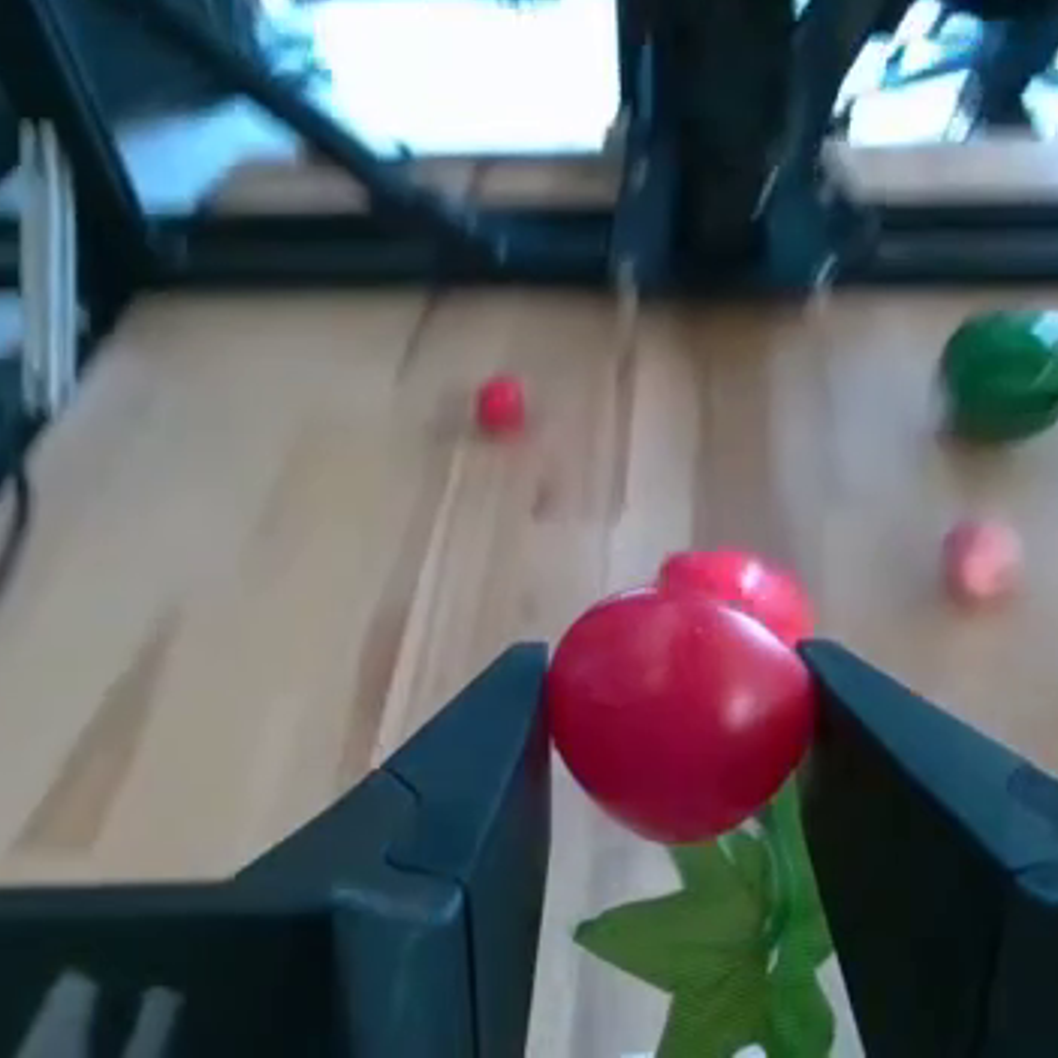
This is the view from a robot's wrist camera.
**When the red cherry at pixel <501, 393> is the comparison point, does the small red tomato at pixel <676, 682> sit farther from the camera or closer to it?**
closer

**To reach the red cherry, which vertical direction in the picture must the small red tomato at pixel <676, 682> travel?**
up

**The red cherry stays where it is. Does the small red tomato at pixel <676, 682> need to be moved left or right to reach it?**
left

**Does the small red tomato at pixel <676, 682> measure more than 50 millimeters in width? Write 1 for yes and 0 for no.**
0

